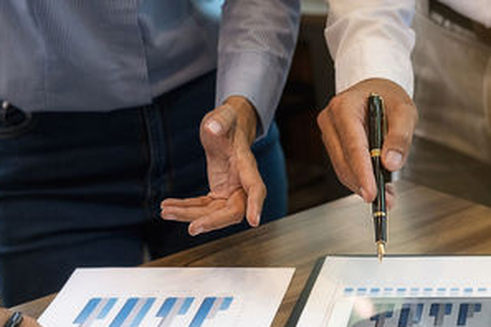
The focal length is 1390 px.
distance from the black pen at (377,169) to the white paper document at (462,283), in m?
~0.122 m
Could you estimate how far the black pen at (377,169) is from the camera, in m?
~1.158 m
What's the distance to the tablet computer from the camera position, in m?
~1.057 m
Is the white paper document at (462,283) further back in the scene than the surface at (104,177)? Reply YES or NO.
NO
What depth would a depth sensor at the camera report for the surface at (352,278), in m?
~1.149 m
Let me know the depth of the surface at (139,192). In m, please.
~1.377 m
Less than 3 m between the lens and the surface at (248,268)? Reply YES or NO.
YES
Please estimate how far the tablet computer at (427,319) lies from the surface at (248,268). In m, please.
~0.204 m
